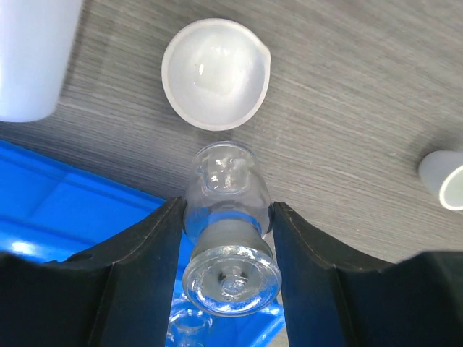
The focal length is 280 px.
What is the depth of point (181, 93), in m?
0.175
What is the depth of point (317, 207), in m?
0.255
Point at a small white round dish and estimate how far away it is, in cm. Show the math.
Position in the image: (215, 63)
Endpoints: (215, 19), (215, 130)
Apparent span = 130 - 19 = 111 px
Physical span ≈ 6.4 cm
Distance = focal length × physical span / apparent span = 280 × 6.4 / 111 = 16.1 cm
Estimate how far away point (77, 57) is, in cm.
17.6
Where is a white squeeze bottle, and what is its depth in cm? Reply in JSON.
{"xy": [37, 28], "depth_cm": 13.1}
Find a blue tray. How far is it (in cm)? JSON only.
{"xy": [60, 209], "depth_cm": 16.7}
